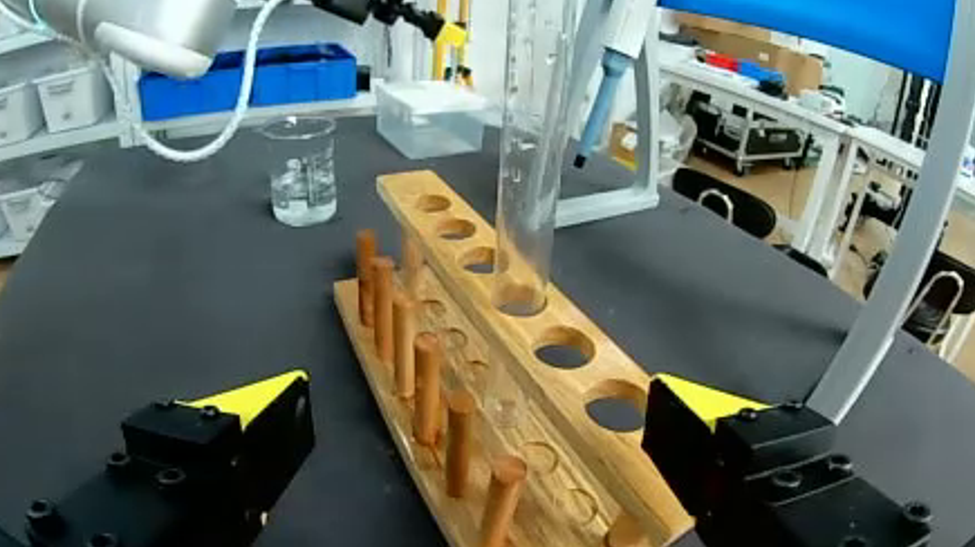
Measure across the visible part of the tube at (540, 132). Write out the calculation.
Real size ≈ 2.0 cm
Edges: (503, 130), (568, 134)
Size in pixels = √((568 − 503)² + (134 − 130)²) = 65 px
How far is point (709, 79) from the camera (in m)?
1.746
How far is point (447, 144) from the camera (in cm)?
56.2
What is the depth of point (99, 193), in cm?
40.8
